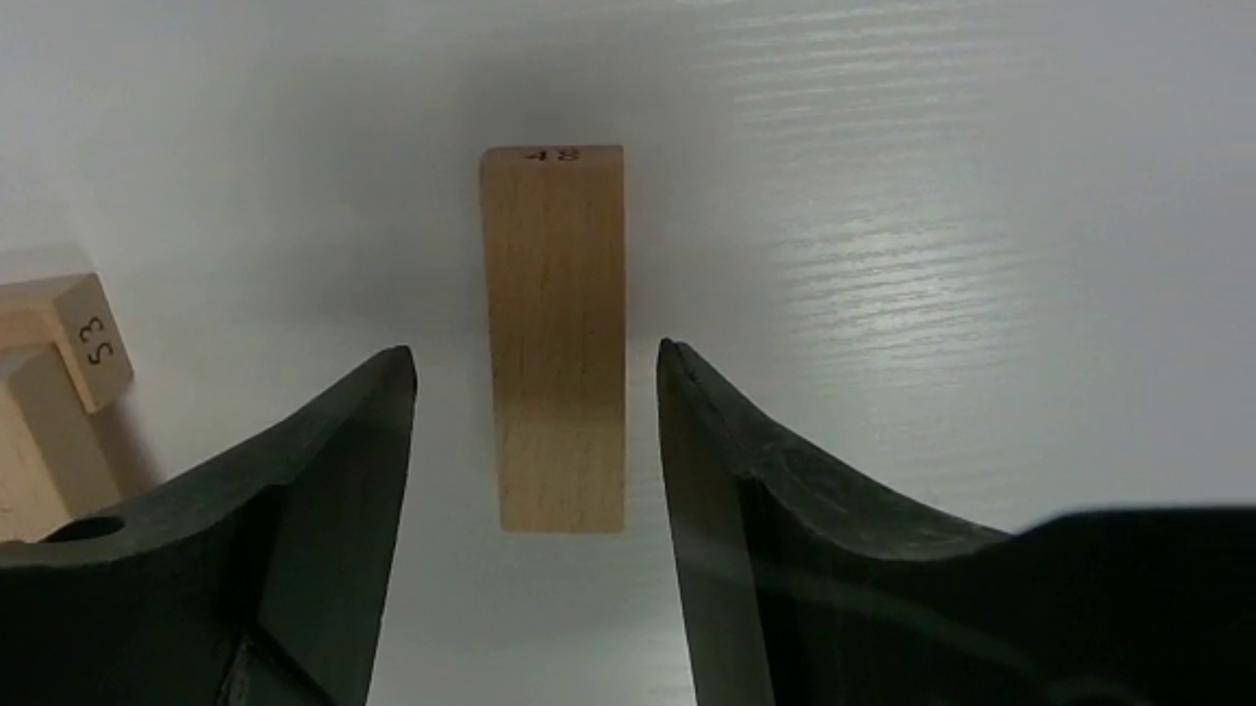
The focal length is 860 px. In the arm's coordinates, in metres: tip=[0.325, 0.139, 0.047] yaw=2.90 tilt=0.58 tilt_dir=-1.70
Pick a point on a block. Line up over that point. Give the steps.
Block: at (553, 198)
Spot straight below the gripper: (539, 348)
Offset right in the picture ≈ 0.003 m
Offset up in the picture ≈ 0.027 m
Picture right, in the arm's axes = (cos(yaw), sin(yaw)) = (cos(2.90), sin(2.90)) = (-0.971, 0.239)
Picture up, in the arm's axes = (-sin(yaw), cos(yaw)) = (-0.239, -0.971)
Move = offset right × picture right + offset up × picture up = 0.003 × (-0.971, 0.239) + 0.027 × (-0.239, -0.971) = (-0.009, -0.026) m
New position = tip + move = (0.325, 0.139) + (-0.009, -0.026) = (0.316, 0.113) m
Length of the move = √((-0.009)² + (-0.026)²) = 0.028 m
Lined up before the move (within 0.02 m)? 0.028 ≥ 0.02, so no
